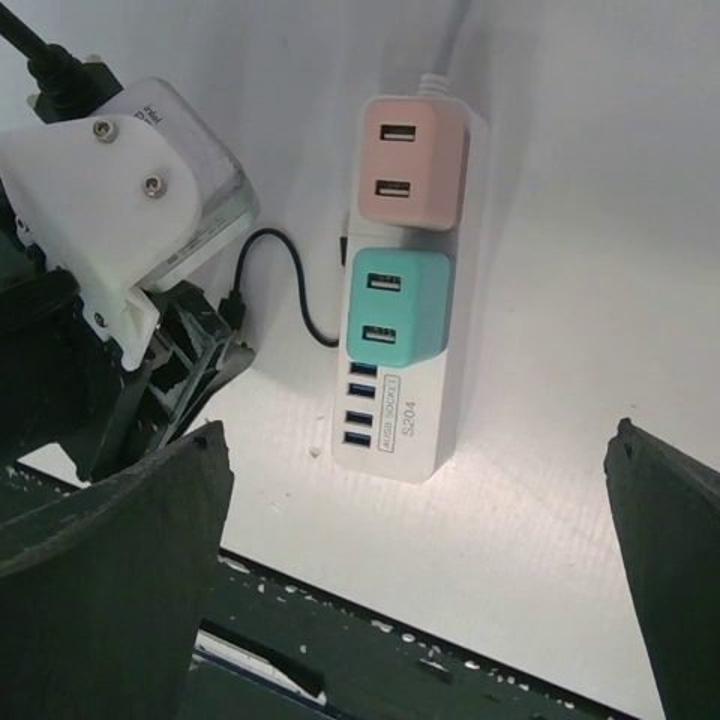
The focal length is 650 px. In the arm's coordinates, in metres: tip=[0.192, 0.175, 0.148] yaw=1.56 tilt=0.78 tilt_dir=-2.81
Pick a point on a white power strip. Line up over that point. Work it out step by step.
White power strip: at (413, 404)
Spot straight below the gripper: (522, 346)
Error right in the picture ≈ -0.040 m
Error up in the picture ≈ -0.021 m
Picture right, in the arm's axes = (cos(yaw), sin(yaw)) = (cos(1.56), sin(1.56)) = (0.011, 1.000)
Picture up, in the arm's axes = (-sin(yaw), cos(yaw)) = (-1.000, 0.011)
Move = error right × picture right + error up × picture up = -0.040 × (0.011, 1.000) + (-0.021) × (-1.000, 0.011) = (0.021, -0.040) m
Goal = tip + move = (0.192, 0.175) + (0.021, -0.040) = (0.213, 0.135) m
Distance to move = √(0.021² + (-0.040)²) = 0.045 m
Lined up already (within 0.02 m)? 0.045 ≥ 0.02, so no
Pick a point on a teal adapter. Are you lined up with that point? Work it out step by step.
Teal adapter: at (399, 293)
Spot straight below the gripper: (522, 346)
Error right in the picture ≈ -0.029 m
Error up in the picture ≈ 0.028 m
Picture right, in the arm's axes = (cos(yaw), sin(yaw)) = (cos(1.56), sin(1.56)) = (0.011, 1.000)
Picture up, in the arm's axes = (-sin(yaw), cos(yaw)) = (-1.000, 0.011)
Move = error right × picture right + error up × picture up = -0.029 × (0.011, 1.000) + 0.028 × (-1.000, 0.011) = (-0.028, -0.029) m
Goal = tip + move = (0.192, 0.175) + (-0.028, -0.029) = (0.164, 0.146) m
Distance to move = √((-0.028)² + (-0.029)²) = 0.040 m
Lined up (within 0.02 m)? 0.040 ≥ 0.02, so no
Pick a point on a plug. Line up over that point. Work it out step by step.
Plug: at (413, 126)
Spot straight below the gripper: (522, 346)
Error right in the picture ≈ -0.025 m
Error up in the picture ≈ 0.082 m
Picture right, in the arm's axes = (cos(yaw), sin(yaw)) = (cos(1.56), sin(1.56)) = (0.011, 1.000)
Picture up, in the arm's axes = (-sin(yaw), cos(yaw)) = (-1.000, 0.011)
Move = error right × picture right + error up × picture up = -0.025 × (0.011, 1.000) + 0.082 × (-1.000, 0.011) = (-0.082, -0.024) m
Goal = tip + move = (0.192, 0.175) + (-0.082, -0.024) = (0.110, 0.151) m
Distance to move = √((-0.082)² + (-0.024)²) = 0.085 m
Lined up already (within 0.02 m)? 0.085 ≥ 0.02, so no
